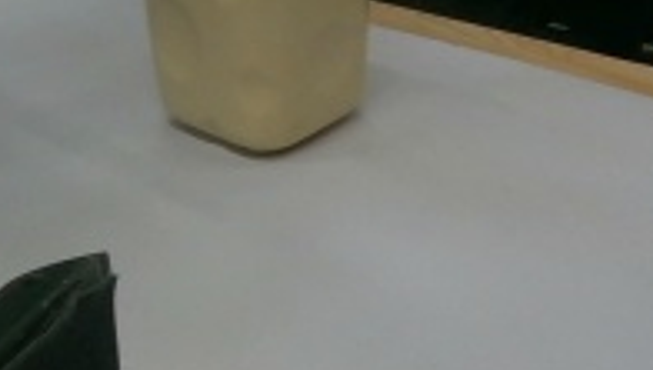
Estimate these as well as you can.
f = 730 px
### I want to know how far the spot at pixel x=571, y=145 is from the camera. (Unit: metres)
0.351 metres

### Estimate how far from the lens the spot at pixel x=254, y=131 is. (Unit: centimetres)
32.9 centimetres

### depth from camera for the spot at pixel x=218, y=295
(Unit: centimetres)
25.6 centimetres

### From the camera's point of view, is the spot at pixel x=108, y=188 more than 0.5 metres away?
no

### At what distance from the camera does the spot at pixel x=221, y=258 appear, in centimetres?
27.4 centimetres

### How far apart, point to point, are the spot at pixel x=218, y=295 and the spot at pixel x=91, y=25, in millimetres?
307 millimetres

